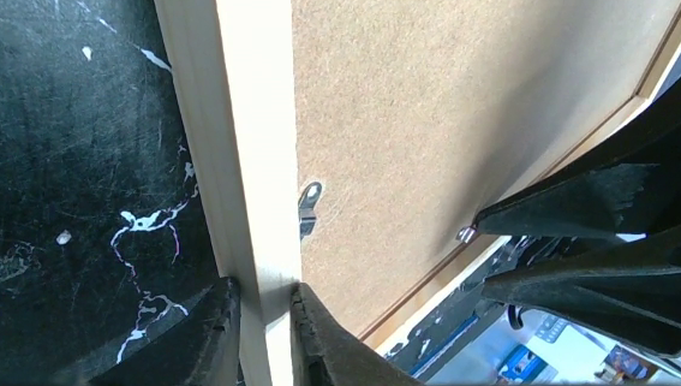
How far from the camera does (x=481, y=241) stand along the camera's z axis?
28.7 centimetres

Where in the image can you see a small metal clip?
[308, 206]

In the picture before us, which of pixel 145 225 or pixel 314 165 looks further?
pixel 314 165

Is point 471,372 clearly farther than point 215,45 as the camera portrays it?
Yes

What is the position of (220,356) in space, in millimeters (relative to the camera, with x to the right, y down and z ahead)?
(-22, 30, 92)

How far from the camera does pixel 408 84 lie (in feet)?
0.52

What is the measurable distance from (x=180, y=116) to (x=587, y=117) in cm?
27.5

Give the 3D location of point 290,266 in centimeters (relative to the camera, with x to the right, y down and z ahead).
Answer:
(-1.4, 2.0, 13.9)

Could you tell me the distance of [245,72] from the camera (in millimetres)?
94

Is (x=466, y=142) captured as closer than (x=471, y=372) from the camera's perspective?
Yes

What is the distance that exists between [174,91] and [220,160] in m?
0.02

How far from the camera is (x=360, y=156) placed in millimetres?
158

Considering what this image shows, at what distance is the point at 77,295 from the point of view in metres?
0.11

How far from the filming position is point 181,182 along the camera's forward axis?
0.390 ft

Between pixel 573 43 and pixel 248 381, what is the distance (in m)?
0.19

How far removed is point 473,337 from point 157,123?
1.579ft

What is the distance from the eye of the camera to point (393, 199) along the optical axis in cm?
19.0

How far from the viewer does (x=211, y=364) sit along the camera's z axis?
0.272 feet
